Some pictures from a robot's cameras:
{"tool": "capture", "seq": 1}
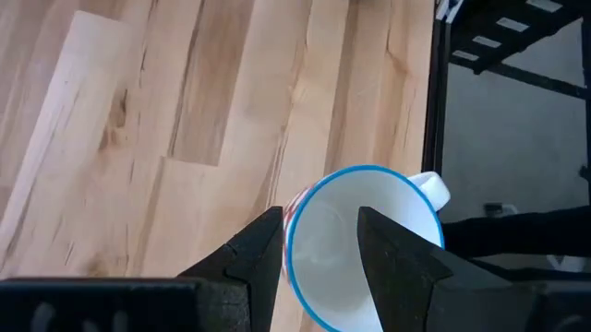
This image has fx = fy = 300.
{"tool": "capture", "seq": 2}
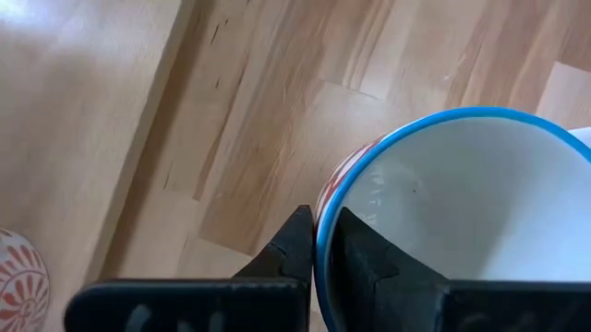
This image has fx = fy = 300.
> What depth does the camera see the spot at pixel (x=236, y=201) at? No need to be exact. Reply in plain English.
Close to 7 inches.
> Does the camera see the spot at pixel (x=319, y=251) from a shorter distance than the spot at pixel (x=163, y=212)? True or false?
True
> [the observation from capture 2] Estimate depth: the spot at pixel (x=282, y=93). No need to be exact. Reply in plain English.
Depth: 7 inches.
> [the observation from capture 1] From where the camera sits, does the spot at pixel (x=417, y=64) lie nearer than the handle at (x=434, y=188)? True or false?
False
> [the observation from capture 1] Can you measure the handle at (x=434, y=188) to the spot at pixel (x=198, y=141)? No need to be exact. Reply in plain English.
Around 7 inches.
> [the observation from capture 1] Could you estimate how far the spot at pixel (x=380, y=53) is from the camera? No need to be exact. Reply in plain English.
Approximately 12 inches.
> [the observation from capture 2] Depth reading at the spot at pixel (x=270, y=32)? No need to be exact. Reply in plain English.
The camera is 7 inches from the spot at pixel (x=270, y=32).
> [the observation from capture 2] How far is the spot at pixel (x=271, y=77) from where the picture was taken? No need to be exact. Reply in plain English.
7 inches from the camera.
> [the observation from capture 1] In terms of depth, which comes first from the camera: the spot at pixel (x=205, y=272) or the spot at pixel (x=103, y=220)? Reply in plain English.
The spot at pixel (x=205, y=272) is nearer.
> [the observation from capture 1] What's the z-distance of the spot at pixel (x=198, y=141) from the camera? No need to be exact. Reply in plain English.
It's 9 inches away.
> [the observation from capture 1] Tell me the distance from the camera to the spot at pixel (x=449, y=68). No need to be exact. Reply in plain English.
12 inches.
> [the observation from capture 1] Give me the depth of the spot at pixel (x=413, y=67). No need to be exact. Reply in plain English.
Depth: 12 inches.
